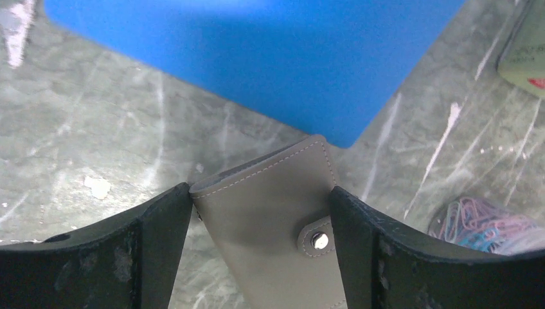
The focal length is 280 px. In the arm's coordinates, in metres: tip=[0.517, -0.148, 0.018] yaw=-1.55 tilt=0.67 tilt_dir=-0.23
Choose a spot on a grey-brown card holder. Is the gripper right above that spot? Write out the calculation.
Grey-brown card holder: at (261, 201)
Where the gripper would land: (260, 188)
Error right in the picture ≈ -0.001 m
Error up in the picture ≈ -0.001 m
Picture right, in the arm's axes = (cos(yaw), sin(yaw)) = (cos(-1.55), sin(-1.55)) = (0.021, -1.000)
Picture up, in the arm's axes = (-sin(yaw), cos(yaw)) = (1.000, 0.021)
Move = error right * picture right + error up * picture up = -0.001 * (0.021, -1.000) + (-0.001) * (1.000, 0.021) = (-0.001, 0.001) m
Goal = tip + move = (0.517, -0.148) + (-0.001, 0.001) = (0.516, -0.147) m
Length of the move = sqrt((-0.001)^2 + 0.001^2) = 0.001 m
Lined up (within 0.02 m)? 0.001 < 0.02, so yes
